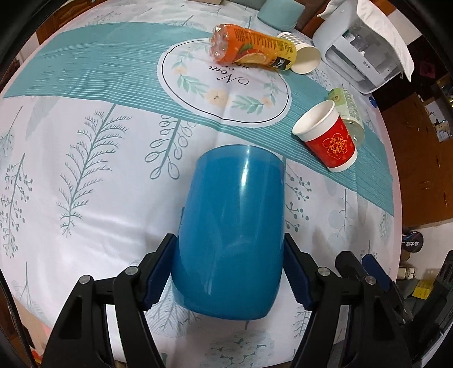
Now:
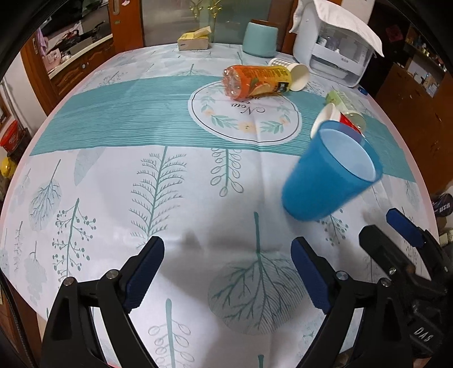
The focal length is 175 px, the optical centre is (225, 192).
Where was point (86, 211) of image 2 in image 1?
[28, 169]
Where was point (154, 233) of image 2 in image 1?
[75, 207]
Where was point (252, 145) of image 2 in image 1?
[213, 121]
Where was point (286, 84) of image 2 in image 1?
[286, 62]
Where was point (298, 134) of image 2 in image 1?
[278, 121]
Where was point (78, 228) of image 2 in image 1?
[19, 186]
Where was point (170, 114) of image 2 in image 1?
[136, 66]
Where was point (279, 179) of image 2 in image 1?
hidden
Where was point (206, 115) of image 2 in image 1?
[174, 73]
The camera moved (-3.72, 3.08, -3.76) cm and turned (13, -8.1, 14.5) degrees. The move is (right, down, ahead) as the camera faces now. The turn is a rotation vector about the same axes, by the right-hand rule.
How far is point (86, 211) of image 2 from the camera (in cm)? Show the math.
In image 1: (28, 169)
Lens distortion: too large to triangulate
Estimated depth: about 16.1 cm
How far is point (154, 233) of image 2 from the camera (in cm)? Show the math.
In image 1: (75, 207)
Lens distortion: too large to triangulate
Estimated depth: about 16.1 cm
